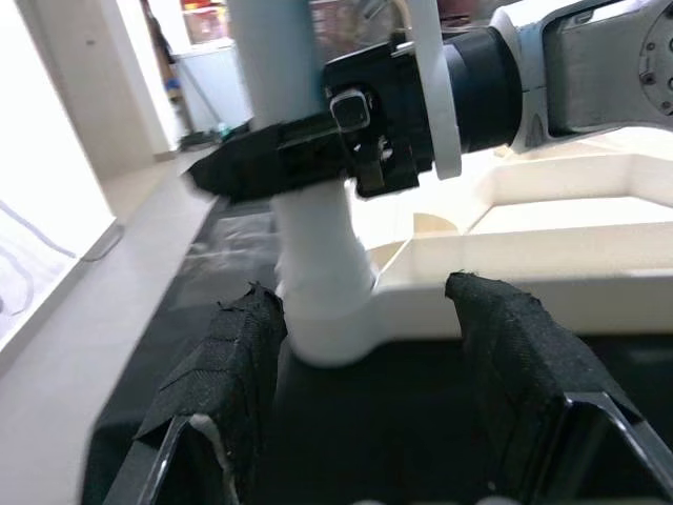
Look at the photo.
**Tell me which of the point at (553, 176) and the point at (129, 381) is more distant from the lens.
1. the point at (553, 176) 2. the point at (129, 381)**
1. the point at (553, 176)

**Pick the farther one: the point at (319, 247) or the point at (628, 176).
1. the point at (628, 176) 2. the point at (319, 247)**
1. the point at (628, 176)

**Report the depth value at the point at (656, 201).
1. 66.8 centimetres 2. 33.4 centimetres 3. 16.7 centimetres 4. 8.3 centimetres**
2. 33.4 centimetres

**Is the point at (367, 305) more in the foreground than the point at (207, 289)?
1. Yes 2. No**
1. Yes

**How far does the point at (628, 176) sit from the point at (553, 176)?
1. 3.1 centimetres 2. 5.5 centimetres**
2. 5.5 centimetres

